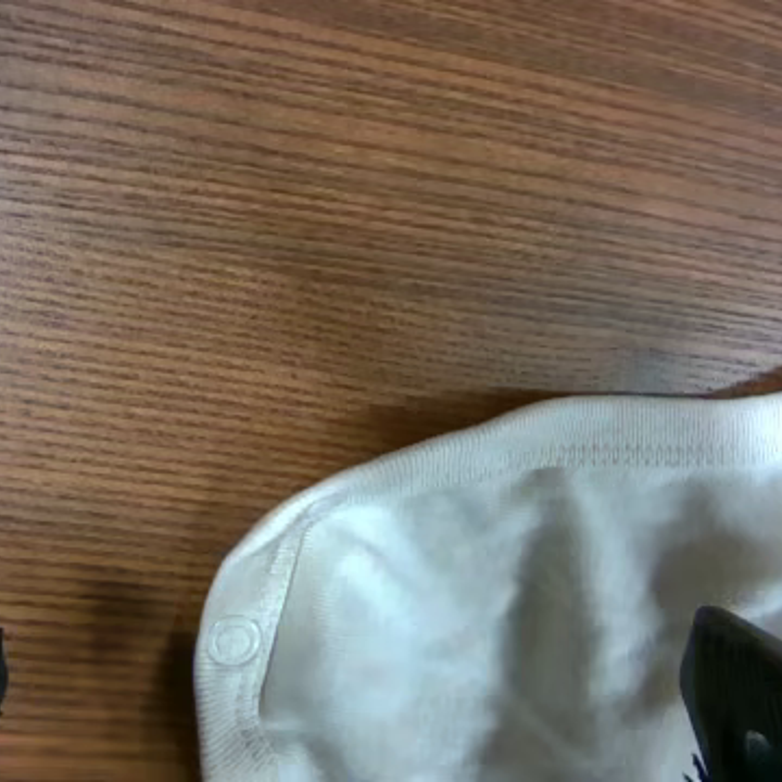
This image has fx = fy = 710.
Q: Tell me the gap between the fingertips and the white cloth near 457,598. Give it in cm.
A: 4.7 cm.
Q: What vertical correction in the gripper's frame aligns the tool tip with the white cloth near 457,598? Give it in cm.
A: Down: 2.4 cm.
